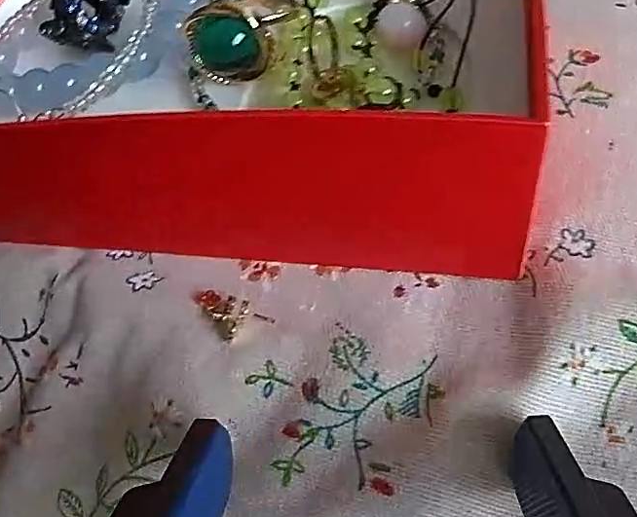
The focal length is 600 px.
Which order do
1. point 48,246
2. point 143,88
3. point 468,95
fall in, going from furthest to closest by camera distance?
1. point 48,246
2. point 143,88
3. point 468,95

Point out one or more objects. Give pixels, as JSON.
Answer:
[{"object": "green-stone ring", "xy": [224, 41]}]

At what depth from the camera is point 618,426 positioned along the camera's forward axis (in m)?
0.11

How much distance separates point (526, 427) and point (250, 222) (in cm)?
7.4

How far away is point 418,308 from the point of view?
0.451 ft

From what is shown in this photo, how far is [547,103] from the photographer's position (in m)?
0.09

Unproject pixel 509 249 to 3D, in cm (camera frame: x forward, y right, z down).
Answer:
(12.6, 4.1, -0.2)

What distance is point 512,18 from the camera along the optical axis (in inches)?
4.83

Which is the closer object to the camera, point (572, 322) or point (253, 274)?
point (572, 322)

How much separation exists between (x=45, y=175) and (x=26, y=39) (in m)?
0.06

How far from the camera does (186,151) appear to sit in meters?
0.12

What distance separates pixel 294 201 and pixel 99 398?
72mm

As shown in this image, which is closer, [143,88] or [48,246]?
[143,88]

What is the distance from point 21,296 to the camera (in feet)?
0.54

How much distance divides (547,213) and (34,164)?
0.411 ft

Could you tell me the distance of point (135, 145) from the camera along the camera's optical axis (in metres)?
0.12

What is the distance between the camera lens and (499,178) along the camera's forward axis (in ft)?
0.35

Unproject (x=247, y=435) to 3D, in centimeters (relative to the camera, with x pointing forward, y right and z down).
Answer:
(13.1, -1.6, 4.0)
